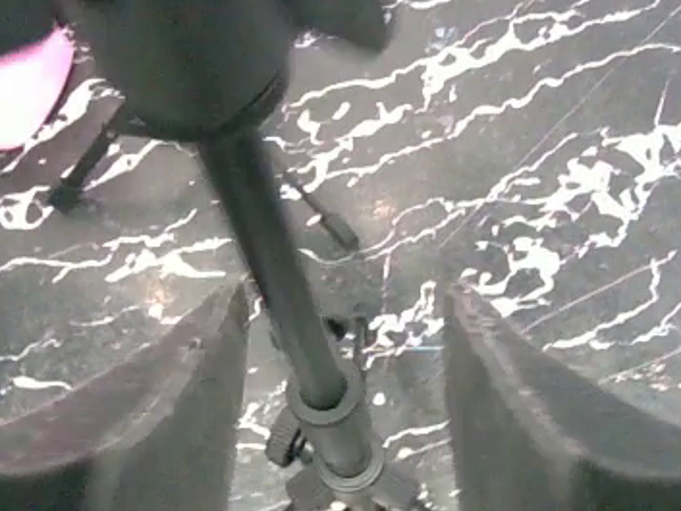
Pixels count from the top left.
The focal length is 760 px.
Question: Tell me by how much the spot at pixel <114, 145> is farther from the camera than the spot at pixel <654, 236>. Give it in metres. Answer in JSON.
Answer: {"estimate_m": 0.083}

Question: Can you tell how much farther the camera is from the spot at pixel <74, 255> than from the spot at pixel <244, 500> (metres)? Answer in JSON.
Answer: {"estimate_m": 0.072}

Question: Straight-line distance, the spot at pixel <654, 236> to the spot at pixel <290, 168> (metres)? Answer in JSON.
Answer: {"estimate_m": 0.193}

Question: How far apart are the spot at pixel <114, 145> and the spot at pixel <43, 251> in real space, point to point (metres)? Answer in JSON.
Answer: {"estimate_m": 0.074}

Question: Where along the depth axis is the spot at pixel <290, 168>, counting from the camera (metres)? Answer in JSON.
Answer: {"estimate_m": 0.420}

Question: What's the spatial distance between the spot at pixel <656, 255> and the spot at pixel <244, 500> (metres)? Answer in JSON.
Answer: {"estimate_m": 0.224}

